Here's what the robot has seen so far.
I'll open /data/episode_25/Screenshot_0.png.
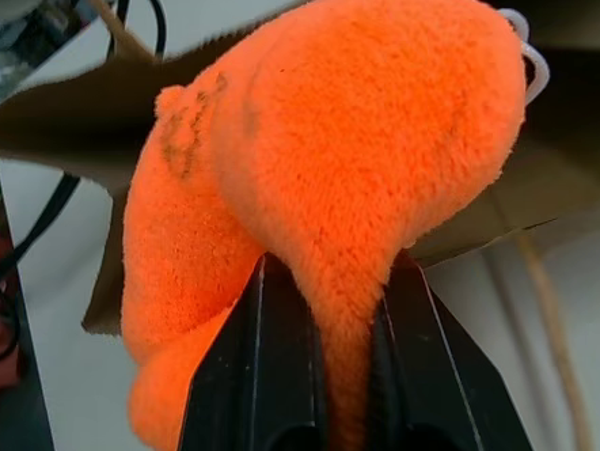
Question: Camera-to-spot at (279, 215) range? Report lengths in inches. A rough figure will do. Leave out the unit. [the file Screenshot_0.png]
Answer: 3

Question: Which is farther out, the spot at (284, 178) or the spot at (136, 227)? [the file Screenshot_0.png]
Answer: spot at (136, 227)

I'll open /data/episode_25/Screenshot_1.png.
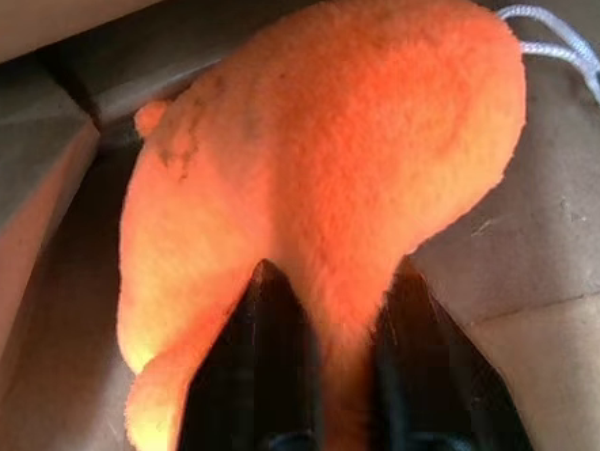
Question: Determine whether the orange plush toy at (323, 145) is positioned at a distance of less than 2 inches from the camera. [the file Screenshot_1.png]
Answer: nope

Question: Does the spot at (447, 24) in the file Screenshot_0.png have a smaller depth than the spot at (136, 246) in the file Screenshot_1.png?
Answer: yep

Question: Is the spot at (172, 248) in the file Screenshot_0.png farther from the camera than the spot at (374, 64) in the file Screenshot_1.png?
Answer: yep

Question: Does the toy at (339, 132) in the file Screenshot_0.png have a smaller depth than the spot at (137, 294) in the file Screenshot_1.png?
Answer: yep

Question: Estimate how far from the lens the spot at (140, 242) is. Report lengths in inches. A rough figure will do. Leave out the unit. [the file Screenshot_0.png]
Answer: 5

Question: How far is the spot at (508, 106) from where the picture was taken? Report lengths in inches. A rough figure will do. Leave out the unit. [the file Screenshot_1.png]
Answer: 3

